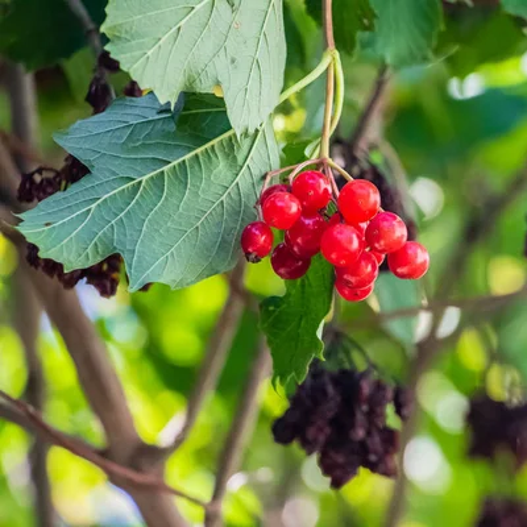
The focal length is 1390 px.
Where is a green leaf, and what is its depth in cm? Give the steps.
Pixel: (154, 193)
Opposite edges: (25, 235), (276, 150)
Apparent span = √((276 − 25)² + (235 − 150)²) = 265 px
True span ≈ 6.8 cm
Depth = focal length × true span / apparent span = 1390 × 6.8 / 265 = 35.7 cm
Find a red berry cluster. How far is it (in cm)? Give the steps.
Pixel: (332, 233)
Opposite edges: (261, 216), (428, 257)
Apparent span = √((428 − 261)² + (257 − 216)²) = 172 px
True span ≈ 4.3 cm
Depth = focal length × true span / apparent span = 1390 × 4.3 / 172 = 34.8 cm
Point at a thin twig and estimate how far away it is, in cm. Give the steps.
Pixel: (214, 355)
Opposite edges: (169, 453), (244, 264)
Apparent span = √((244 − 169)² + (453 − 264)²) = 203 px
True span ≈ 7.1 cm
Depth = focal length × true span / apparent span = 1390 × 7.1 / 203 = 48.6 cm
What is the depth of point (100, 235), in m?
0.35
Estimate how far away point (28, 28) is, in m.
0.44
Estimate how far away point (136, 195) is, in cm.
35.6
